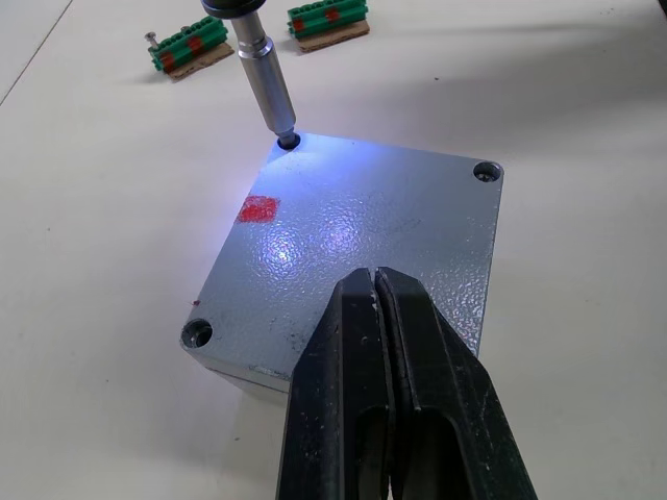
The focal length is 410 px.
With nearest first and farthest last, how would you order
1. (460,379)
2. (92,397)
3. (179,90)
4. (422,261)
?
(460,379) < (422,261) < (92,397) < (179,90)

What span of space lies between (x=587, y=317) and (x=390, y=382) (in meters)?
0.122

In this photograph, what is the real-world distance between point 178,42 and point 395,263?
21.2 centimetres

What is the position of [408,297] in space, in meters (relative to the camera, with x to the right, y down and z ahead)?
(0.015, 0.010, 0.086)

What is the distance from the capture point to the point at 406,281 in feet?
0.309

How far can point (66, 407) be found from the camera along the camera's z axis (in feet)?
0.500

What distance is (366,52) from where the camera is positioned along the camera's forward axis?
0.242 metres

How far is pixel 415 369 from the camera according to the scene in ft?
0.207

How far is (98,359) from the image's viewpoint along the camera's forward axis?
0.528 feet

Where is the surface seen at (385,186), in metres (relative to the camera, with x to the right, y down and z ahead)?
(0.015, -0.018, 0.120)

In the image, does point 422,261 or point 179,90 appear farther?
point 179,90

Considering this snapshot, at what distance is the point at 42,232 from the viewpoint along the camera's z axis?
0.198 meters

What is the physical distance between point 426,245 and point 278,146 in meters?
0.058

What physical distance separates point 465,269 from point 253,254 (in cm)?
5.7

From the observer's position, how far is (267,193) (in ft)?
0.405

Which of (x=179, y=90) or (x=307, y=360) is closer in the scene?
(x=307, y=360)

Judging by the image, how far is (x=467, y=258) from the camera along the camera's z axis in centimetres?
10.7

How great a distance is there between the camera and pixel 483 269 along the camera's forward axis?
0.346ft

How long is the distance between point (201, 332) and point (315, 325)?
0.098 ft

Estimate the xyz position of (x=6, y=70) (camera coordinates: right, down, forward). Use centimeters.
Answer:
(-22.1, -12.1, 27.2)

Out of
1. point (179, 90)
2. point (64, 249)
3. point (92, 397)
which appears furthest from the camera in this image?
point (179, 90)

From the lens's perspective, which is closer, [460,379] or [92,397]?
[460,379]
